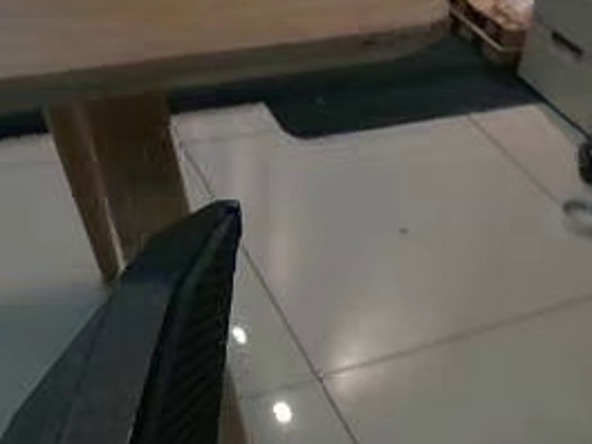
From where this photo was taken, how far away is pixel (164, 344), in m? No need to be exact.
around 0.08 metres

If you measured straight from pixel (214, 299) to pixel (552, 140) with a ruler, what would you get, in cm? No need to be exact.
around 159 centimetres

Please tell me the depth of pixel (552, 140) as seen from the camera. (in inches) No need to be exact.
around 63 inches

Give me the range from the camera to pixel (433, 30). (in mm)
around 414 millimetres

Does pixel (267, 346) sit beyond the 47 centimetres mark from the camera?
yes

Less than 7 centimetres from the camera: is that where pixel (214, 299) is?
no

